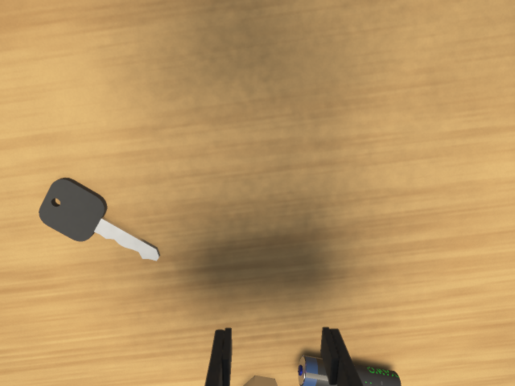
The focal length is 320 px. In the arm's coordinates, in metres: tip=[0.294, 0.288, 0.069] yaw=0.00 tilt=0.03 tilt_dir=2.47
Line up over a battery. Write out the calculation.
Battery: pixel (318, 377)
Going straight down, the gripper lands at: (271, 276)
Gap right in the image ≈ 0.023 m
Gap up in the image ≈ -0.048 m
Image right, in the arm's axes = (cos(yaw), sin(yaw)) = (cos(0.00), sin(0.00)) = (1.000, 0.000)
Image up, in the arm's axes = (-sin(yaw), cos(yaw)) = (0.000, 1.000)
Move = gap right * image right + gap up * image up = 0.023 * (1.000, 0.000) + (-0.048) * (0.000, 1.000) = (0.023, -0.048) m
Target = tip + move = (0.294, 0.288) + (0.023, -0.048) = (0.317, 0.240) m
Distance to move = sqrt(0.023^2 + (-0.048)^2) = 0.053 m
Already lined up (within 0.02 m)? 0.053 >= 0.02, so no
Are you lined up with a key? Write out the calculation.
Key: pixel (87, 217)
Going straight down, the gripper lands at: (271, 276)
Gap right in the image ≈ -0.084 m
Gap up in the image ≈ 0.031 m
Image right, in the arm's axes = (cos(yaw), sin(yaw)) = (cos(0.00), sin(0.00)) = (1.000, 0.000)
Image up, in the arm's axes = (-sin(yaw), cos(yaw)) = (0.000, 1.000)
Move = gap right * image right + gap up * image up = -0.084 * (1.000, 0.000) + 0.031 * (0.000, 1.000) = (-0.084, 0.031) m
Target = tip + move = (0.294, 0.288) + (-0.084, 0.031) = (0.210, 0.319) m
Distance to move = sqrt((-0.084)^2 + 0.031^2) = 0.090 m
Lined up (within 0.02 m)? 0.090 >= 0.02, so no
